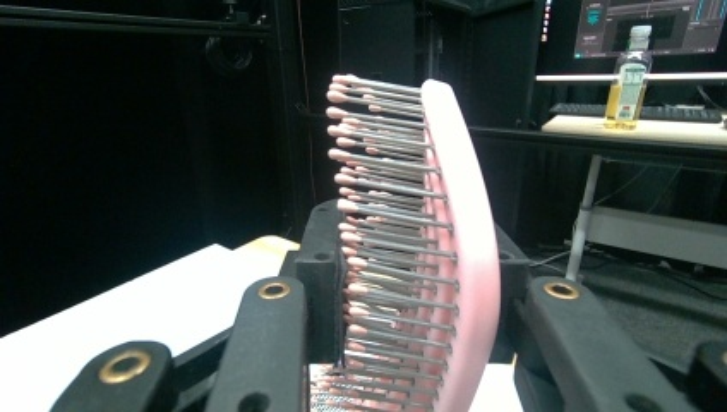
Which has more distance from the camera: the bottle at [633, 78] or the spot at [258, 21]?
spot at [258, 21]
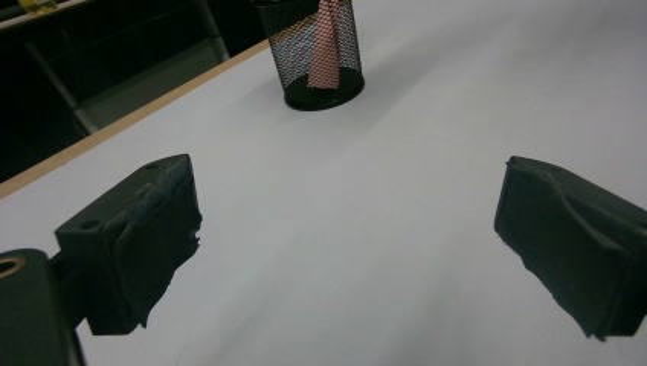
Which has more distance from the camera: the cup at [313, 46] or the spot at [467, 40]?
spot at [467, 40]
